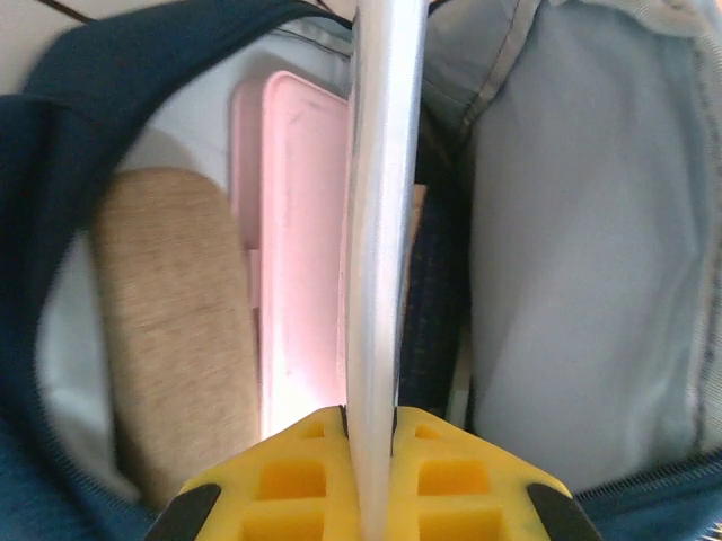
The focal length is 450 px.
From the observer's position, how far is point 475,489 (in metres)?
0.067

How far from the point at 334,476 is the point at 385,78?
0.196 ft

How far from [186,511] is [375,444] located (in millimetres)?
28

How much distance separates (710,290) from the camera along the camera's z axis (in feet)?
0.532

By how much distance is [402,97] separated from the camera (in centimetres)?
6.6

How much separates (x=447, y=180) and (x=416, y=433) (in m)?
0.252

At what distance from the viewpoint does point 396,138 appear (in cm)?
6.6

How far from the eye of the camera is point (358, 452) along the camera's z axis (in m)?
0.071

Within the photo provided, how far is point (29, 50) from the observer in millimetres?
167

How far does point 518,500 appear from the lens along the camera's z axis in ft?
0.197

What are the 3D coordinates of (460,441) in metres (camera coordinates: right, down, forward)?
(0.018, 0.029, 0.077)

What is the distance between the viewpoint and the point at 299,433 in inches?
3.15

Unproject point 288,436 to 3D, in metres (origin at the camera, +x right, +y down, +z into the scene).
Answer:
(-0.012, 0.029, 0.078)

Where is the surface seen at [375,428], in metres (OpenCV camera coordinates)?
(0.002, 0.024, 0.069)

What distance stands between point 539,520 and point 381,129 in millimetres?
57

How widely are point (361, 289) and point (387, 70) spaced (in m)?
0.032

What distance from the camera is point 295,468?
0.071 meters
